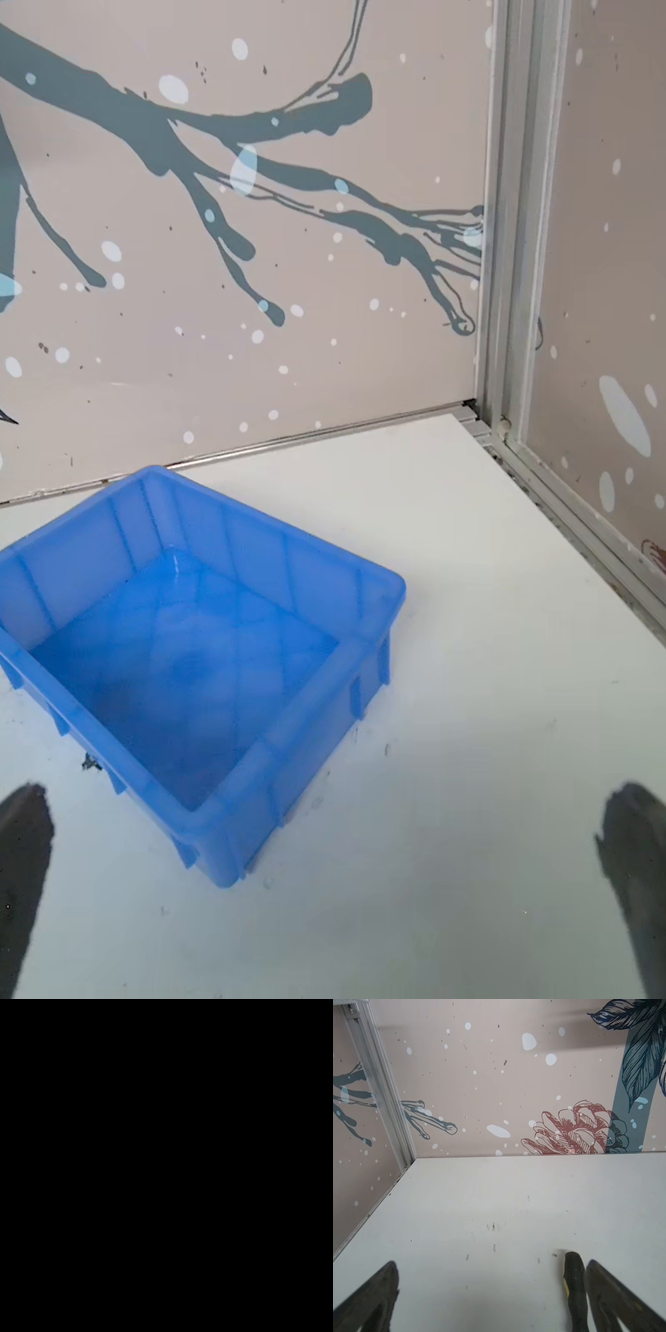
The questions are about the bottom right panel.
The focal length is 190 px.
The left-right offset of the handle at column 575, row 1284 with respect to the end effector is 9.6 cm right.
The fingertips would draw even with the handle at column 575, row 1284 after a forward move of 6.5 cm.
